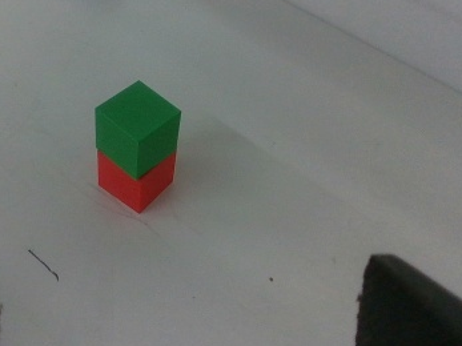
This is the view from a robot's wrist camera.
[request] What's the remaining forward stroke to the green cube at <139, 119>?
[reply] 0.355 metres
